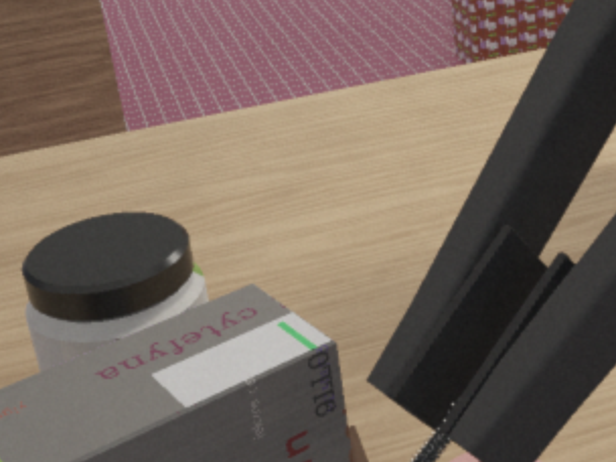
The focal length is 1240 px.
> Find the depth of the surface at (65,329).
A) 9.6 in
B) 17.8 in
B)
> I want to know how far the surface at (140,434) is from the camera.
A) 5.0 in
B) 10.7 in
B)
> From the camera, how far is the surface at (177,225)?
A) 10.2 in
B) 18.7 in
B)
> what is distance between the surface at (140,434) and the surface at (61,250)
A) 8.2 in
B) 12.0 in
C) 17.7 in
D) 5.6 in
A)
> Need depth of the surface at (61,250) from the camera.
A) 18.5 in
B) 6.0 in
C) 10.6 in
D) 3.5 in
A)
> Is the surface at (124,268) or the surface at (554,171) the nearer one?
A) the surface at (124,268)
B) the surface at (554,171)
B)
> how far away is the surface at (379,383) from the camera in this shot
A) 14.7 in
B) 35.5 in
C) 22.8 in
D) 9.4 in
D)
